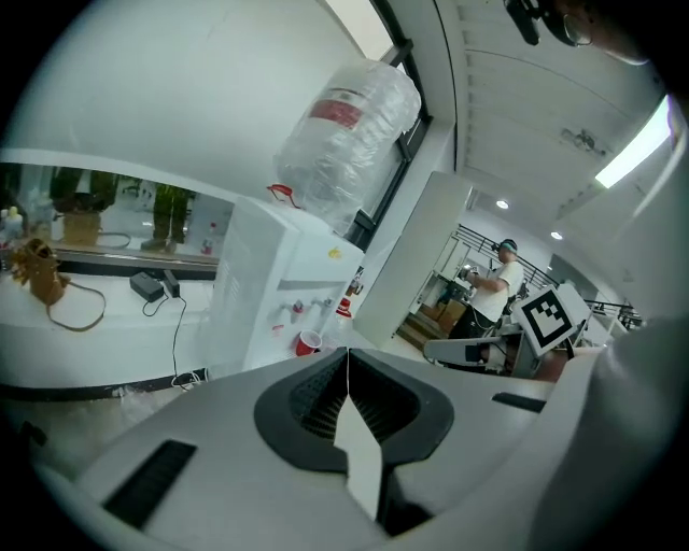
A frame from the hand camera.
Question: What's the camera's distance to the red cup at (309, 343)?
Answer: 49.5 cm

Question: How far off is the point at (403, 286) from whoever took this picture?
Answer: 151.4 cm

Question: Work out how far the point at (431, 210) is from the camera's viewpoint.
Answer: 140.1 cm

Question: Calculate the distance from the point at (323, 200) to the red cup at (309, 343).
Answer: 42.5 cm

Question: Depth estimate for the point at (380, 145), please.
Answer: 33.6 cm

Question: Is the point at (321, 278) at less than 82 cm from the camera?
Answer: yes

